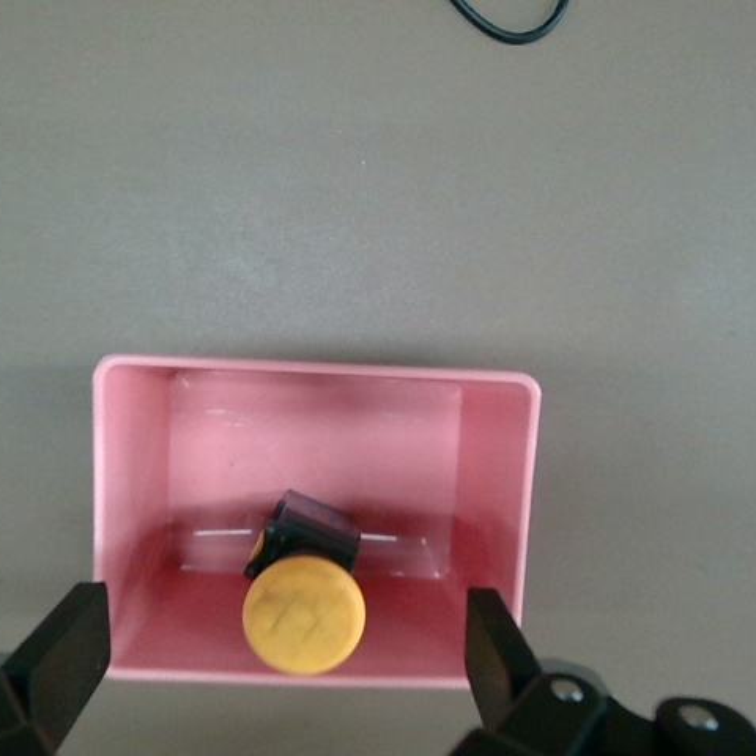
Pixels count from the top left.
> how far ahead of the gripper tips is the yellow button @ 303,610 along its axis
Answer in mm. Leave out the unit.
28
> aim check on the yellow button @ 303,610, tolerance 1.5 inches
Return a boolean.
true
